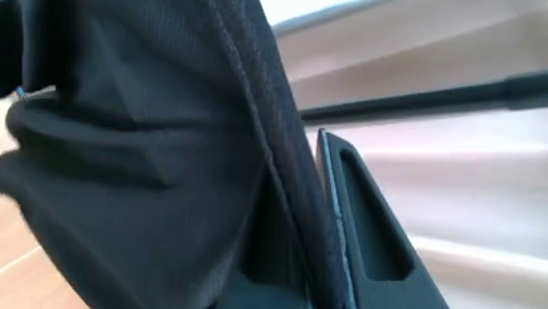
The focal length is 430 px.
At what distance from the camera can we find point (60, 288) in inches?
43.64

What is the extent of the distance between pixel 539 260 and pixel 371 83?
1.062ft

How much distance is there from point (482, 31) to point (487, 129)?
126 millimetres

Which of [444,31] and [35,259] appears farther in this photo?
[35,259]

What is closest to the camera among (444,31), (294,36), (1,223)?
(444,31)

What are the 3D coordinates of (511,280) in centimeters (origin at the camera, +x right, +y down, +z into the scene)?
(33.9, 17.9, 59.8)

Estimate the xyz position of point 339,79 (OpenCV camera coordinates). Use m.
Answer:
(0.101, -0.113, 0.652)

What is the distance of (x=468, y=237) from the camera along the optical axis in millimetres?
627

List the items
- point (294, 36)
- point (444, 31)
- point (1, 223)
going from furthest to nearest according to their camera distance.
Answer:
1. point (1, 223)
2. point (294, 36)
3. point (444, 31)

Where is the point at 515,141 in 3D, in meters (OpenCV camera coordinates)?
(0.285, -0.015, 0.500)

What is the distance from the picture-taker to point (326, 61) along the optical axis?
650 millimetres

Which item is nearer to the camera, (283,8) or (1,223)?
(283,8)

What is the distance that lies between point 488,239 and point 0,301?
110.0cm

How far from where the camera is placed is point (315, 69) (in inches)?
26.54

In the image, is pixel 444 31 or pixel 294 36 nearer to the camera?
pixel 444 31

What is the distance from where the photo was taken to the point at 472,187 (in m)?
0.58

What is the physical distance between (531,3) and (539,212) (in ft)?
0.84

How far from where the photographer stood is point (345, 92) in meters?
0.66

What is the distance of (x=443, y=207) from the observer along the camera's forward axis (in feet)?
2.12

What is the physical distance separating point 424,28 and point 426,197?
0.896ft

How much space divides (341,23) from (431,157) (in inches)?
9.01

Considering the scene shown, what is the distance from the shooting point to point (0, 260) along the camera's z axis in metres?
1.04

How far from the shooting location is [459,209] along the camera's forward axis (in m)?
0.61
